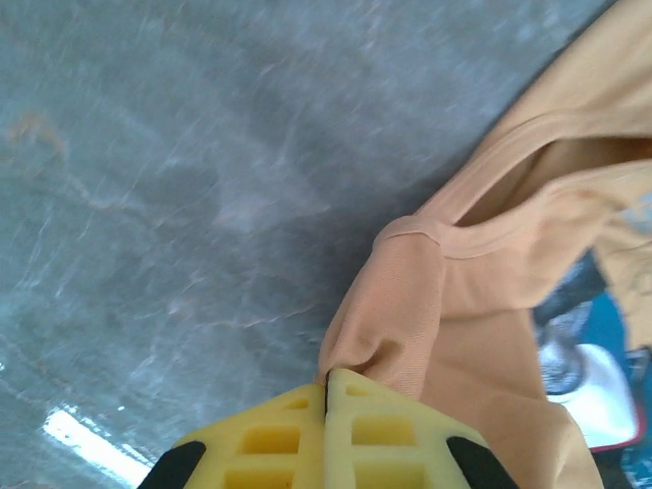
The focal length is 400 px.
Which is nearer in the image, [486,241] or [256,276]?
[256,276]

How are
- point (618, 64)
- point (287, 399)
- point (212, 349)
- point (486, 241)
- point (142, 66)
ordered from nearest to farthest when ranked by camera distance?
point (287, 399) → point (142, 66) → point (212, 349) → point (486, 241) → point (618, 64)

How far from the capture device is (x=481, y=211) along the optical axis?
198 mm

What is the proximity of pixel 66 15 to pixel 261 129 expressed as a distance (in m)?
0.077

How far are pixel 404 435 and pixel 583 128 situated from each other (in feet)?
0.699

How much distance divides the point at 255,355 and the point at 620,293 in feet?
0.703

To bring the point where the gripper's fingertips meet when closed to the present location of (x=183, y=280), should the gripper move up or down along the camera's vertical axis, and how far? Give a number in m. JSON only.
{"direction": "up", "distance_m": 0.020}

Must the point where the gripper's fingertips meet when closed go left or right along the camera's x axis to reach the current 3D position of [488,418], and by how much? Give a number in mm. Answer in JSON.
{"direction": "right", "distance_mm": 73}

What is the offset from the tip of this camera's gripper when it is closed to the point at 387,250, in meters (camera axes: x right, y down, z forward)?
(0.024, -0.033, 0.057)

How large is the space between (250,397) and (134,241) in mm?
83

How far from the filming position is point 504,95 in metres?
0.202

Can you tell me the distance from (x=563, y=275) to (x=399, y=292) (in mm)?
133

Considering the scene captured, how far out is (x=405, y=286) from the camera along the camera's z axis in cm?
14.3

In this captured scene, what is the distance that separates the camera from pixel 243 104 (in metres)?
0.161

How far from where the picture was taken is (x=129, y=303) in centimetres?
15.6

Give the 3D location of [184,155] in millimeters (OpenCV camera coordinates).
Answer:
(-53, -35, 157)

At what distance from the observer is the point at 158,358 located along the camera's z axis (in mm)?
162

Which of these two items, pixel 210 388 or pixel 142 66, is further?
pixel 210 388

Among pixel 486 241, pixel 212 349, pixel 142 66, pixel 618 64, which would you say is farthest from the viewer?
pixel 618 64

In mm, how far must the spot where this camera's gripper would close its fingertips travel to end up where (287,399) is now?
16

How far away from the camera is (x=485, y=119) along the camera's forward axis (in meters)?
0.199

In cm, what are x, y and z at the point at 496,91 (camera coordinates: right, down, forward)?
(8.8, -7.7, 20.0)

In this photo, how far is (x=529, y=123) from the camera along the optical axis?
0.667 feet

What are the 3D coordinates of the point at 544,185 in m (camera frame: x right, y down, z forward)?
(0.112, -0.030, 0.200)

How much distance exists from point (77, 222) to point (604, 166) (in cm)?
25.5

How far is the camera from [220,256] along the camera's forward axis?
0.165 metres
